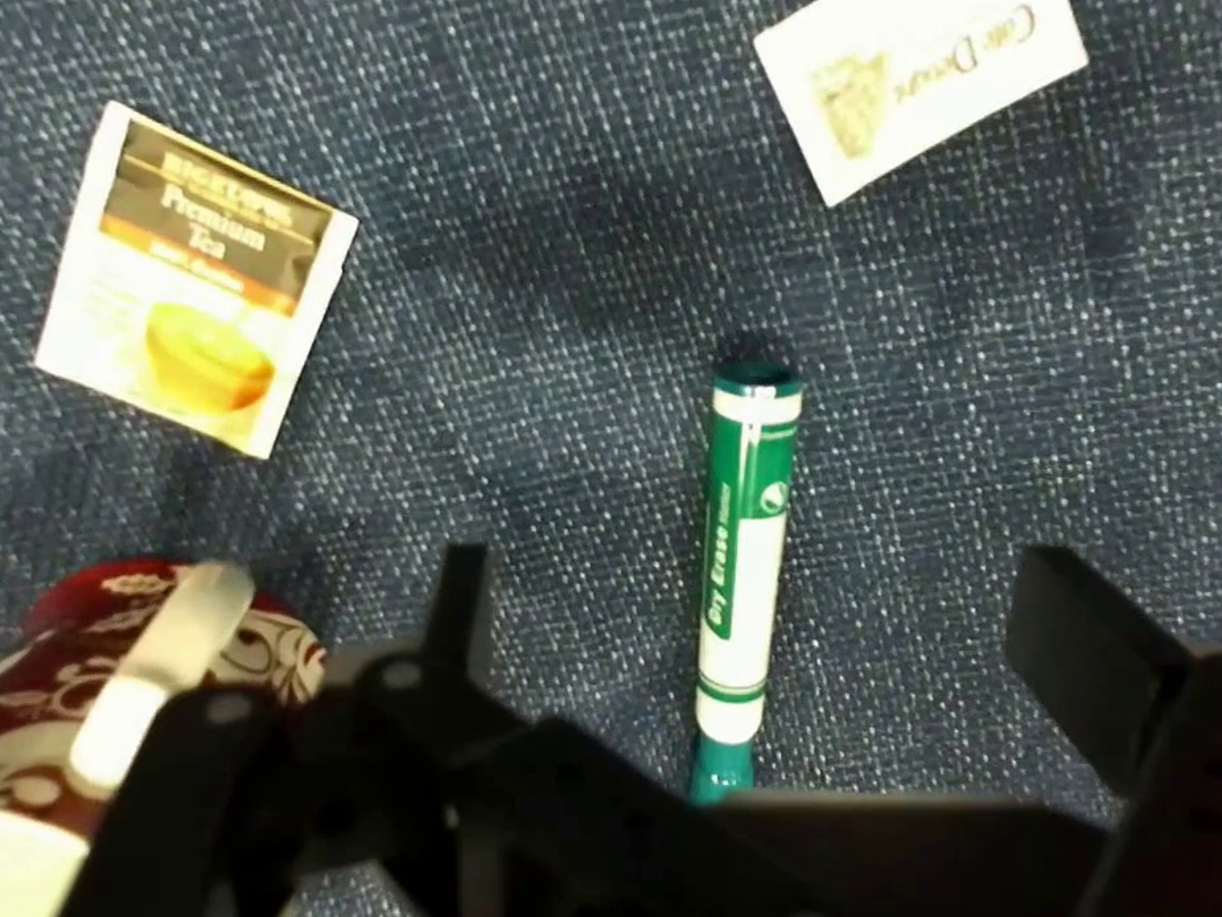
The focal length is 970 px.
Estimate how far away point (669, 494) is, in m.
0.236
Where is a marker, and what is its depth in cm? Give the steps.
Location: (753, 390)
Edges: (703, 581), (777, 586)
Size in the image = sqrt((777 - 703)**2 + (586 - 581)**2) = 74 px
Actual size ~ 1.7 cm
Depth = focal length * actual size / size in the image = 970 * 1.7 / 74 = 22.3 cm
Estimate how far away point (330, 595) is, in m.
0.247
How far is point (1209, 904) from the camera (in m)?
0.072
